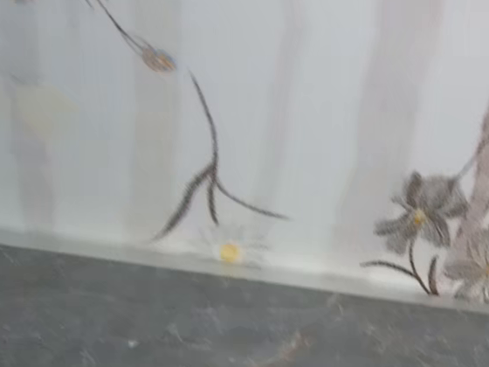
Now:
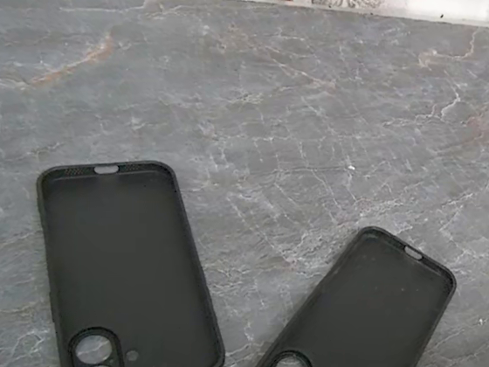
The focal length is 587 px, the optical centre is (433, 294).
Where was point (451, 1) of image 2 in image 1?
out of view
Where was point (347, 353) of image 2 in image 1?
out of view
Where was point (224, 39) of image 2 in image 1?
[383, 339]
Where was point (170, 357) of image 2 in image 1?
out of view
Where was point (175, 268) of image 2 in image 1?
out of view
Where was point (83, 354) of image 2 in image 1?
out of view
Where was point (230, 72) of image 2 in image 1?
out of view
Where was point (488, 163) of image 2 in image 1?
out of view
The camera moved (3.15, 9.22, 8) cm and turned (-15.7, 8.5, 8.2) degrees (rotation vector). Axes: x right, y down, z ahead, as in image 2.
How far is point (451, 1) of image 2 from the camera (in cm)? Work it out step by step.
Same point in image 1: out of view, so can't triangulate
Depth ≈ 64.2 cm
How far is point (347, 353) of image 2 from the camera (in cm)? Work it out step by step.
Same point in image 1: out of view, so can't triangulate
Depth ≈ 34.4 cm
